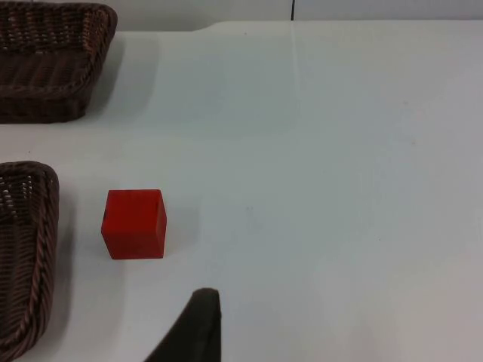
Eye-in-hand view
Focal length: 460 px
Q: What would you say the width of the red cube at <133, 222> is? Use centimeters.
A: 6.2
